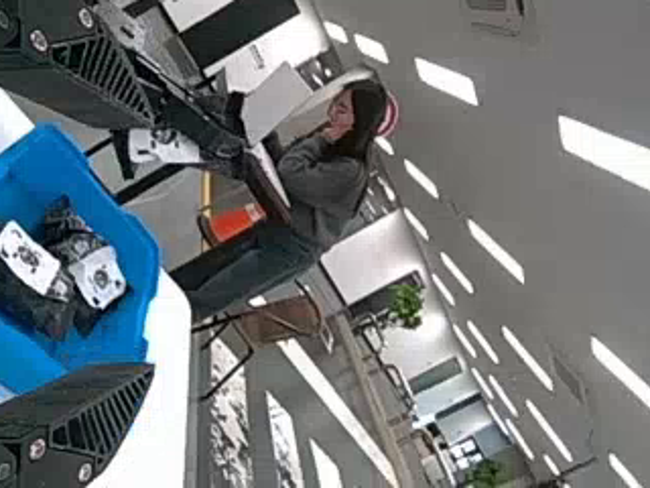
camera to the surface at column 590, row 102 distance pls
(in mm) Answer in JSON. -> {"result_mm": 2729}
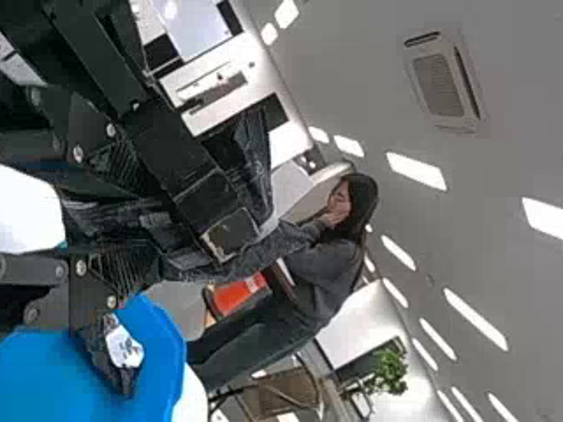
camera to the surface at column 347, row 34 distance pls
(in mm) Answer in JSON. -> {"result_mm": 4294}
